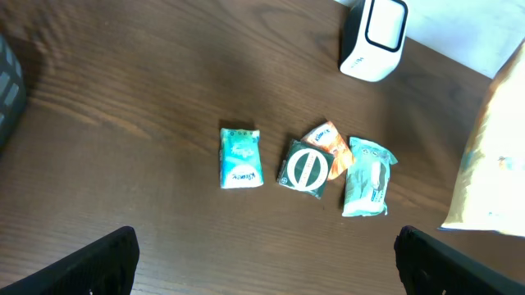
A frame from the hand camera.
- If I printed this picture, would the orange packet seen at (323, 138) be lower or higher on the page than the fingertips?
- higher
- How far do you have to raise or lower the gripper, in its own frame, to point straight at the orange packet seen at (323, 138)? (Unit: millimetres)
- down by 86 millimetres
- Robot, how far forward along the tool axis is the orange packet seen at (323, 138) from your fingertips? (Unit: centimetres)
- ~28.5 centimetres
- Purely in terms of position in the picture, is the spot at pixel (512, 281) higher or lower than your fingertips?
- lower
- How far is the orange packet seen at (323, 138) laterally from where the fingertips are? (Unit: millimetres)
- right by 85 millimetres
